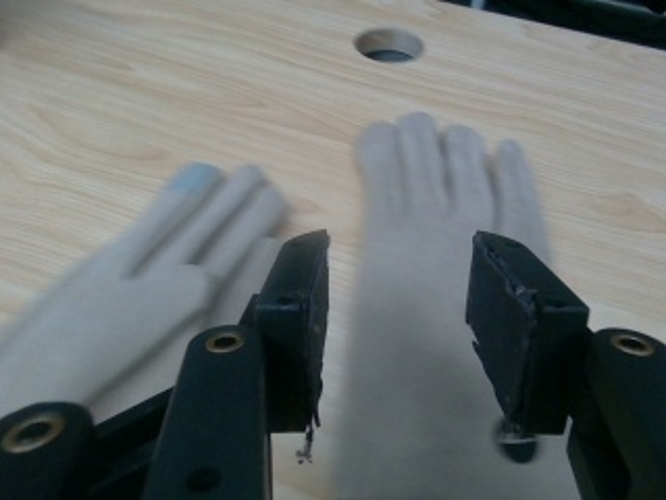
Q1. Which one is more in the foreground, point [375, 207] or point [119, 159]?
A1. Point [375, 207].

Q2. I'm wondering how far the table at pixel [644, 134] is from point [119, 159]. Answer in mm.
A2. 300 millimetres.

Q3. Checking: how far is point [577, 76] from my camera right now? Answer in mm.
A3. 298 millimetres.

